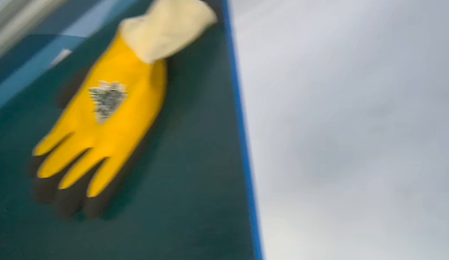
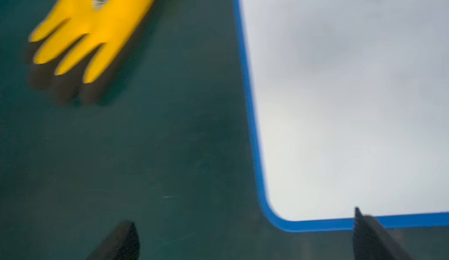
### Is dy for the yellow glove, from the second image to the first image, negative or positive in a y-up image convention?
negative

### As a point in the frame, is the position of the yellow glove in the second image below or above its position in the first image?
above

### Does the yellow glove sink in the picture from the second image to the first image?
yes

